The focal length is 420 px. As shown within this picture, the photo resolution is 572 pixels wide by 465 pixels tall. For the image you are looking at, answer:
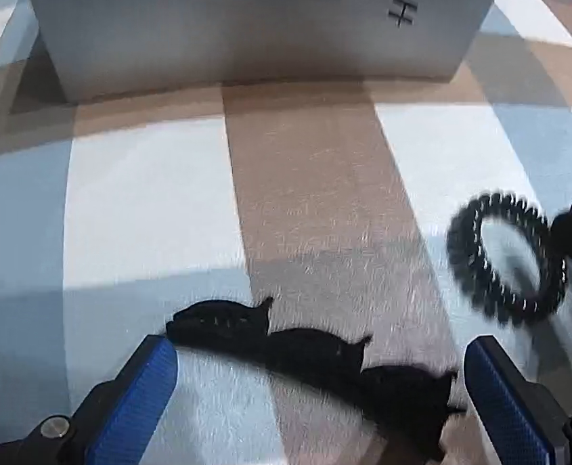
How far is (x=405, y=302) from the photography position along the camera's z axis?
13.3 centimetres

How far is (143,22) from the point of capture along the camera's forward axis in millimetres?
130

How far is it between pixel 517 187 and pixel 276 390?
12.9 cm

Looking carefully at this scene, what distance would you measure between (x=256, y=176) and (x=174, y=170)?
0.098 ft

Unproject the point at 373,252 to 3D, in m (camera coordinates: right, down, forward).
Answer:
(0.030, 0.007, 0.140)

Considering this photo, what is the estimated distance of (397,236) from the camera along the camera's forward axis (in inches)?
5.65

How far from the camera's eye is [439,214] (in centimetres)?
14.9

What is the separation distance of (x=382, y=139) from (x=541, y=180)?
0.258 feet

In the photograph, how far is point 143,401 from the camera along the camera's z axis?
0.303 feet

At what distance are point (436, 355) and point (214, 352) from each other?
7.1cm

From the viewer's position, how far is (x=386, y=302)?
133 mm

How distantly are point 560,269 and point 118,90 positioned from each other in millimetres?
192

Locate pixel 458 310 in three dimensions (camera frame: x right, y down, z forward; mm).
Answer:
(59, 27, 133)

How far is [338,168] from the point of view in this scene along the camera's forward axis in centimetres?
15.4

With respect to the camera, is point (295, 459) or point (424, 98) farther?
point (424, 98)

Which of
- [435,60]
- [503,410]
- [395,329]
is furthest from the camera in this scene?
[435,60]

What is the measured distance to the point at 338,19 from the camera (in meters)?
0.144

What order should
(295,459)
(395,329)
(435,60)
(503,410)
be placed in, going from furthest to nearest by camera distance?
(435,60), (395,329), (295,459), (503,410)

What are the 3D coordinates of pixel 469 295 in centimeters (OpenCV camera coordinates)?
(6.4, 2.2, 13.6)

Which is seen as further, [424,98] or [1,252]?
[424,98]

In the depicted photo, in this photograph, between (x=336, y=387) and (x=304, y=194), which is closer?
(x=336, y=387)

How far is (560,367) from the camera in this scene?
4.94 inches

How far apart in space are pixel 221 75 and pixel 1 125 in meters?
0.104
